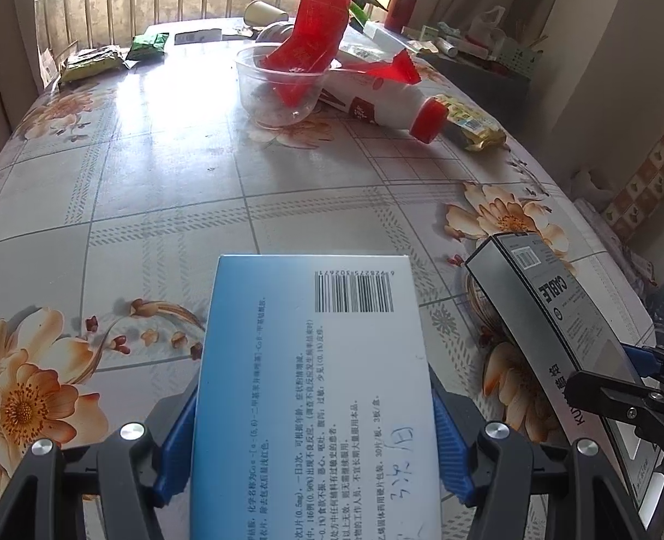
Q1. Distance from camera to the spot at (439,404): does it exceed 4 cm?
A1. Yep

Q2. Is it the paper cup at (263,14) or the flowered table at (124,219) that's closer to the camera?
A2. flowered table

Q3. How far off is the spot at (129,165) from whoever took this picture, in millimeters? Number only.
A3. 202

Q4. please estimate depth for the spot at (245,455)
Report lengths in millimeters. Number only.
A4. 78

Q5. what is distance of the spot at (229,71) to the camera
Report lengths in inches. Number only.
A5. 12.8

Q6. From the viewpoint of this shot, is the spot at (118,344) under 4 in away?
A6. Nope

